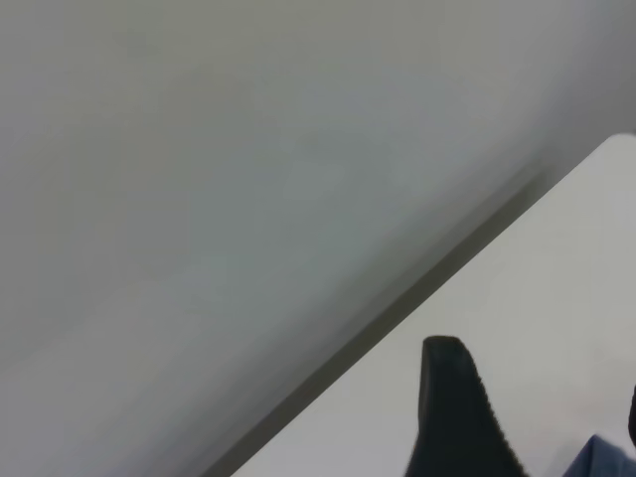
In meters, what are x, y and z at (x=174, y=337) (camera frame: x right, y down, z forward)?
(-0.122, 0.075, 0.498)

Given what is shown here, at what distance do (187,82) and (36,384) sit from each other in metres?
0.237

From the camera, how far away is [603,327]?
0.605 m

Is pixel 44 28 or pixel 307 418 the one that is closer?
pixel 44 28

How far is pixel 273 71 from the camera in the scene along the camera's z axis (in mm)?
407

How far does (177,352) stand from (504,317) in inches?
12.96

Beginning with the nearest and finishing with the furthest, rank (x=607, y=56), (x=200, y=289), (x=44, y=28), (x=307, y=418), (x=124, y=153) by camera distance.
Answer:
(x=44, y=28) → (x=124, y=153) → (x=200, y=289) → (x=307, y=418) → (x=607, y=56)

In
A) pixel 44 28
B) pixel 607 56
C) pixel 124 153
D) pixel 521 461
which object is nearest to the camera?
pixel 521 461

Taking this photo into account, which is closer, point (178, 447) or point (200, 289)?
point (200, 289)

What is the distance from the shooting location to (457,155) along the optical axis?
64.0cm

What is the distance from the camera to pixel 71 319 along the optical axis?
0.416 meters

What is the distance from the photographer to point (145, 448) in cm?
56.7

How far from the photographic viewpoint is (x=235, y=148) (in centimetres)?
42.3

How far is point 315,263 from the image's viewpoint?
0.574 metres

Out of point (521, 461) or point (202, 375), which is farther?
point (202, 375)

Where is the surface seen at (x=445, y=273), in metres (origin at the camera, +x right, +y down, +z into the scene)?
(0.158, 0.037, 0.792)

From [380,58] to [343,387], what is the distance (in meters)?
0.318

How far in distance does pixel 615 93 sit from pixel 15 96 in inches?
29.75

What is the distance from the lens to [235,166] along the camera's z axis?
1.419 feet

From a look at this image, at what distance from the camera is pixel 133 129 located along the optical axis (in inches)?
14.26

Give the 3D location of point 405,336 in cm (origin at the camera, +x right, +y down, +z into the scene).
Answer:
(8.5, 9.5, 63.4)

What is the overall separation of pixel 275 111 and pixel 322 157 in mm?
75

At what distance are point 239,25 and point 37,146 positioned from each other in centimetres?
13.6
